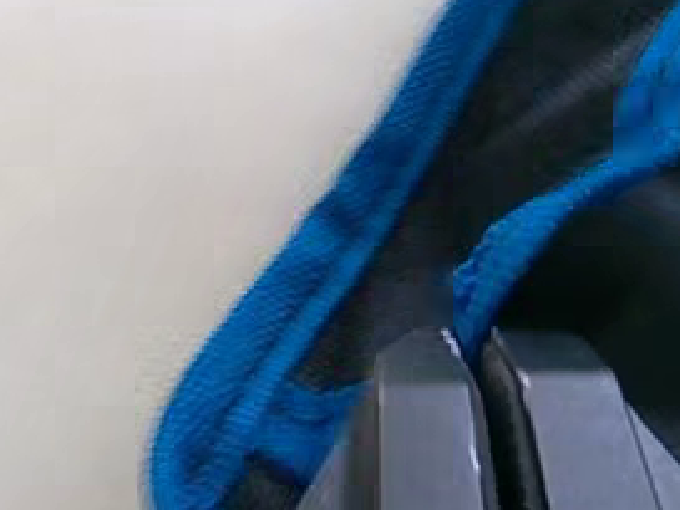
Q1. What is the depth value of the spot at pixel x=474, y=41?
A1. Looks like 16.1 centimetres.

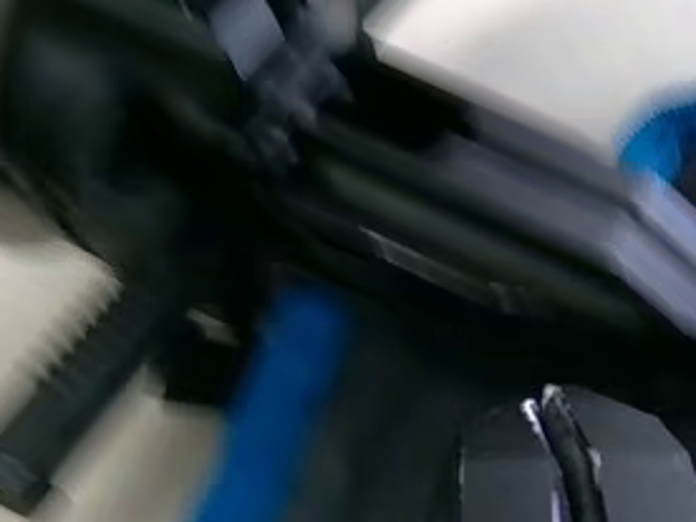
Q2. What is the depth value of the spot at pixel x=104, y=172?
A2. Looks like 12.9 centimetres.

